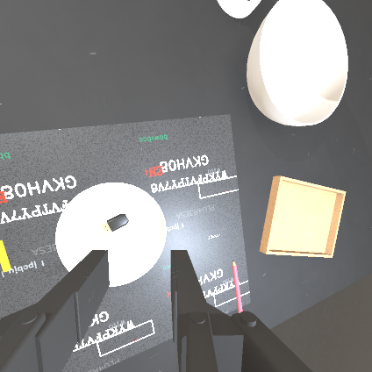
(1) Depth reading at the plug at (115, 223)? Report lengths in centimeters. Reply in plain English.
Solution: Measured from the camera, the plug at (115, 223) is 28.4 cm away.
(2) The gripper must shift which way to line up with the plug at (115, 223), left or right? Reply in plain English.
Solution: Relative to the end effector, the plug at (115, 223) falls on the left.
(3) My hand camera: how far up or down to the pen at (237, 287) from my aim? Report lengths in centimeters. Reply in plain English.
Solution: Aligning the fingers with the pen at (237, 287), as seen in the wrist camera, takes a vertical move of 17.0 cm down.
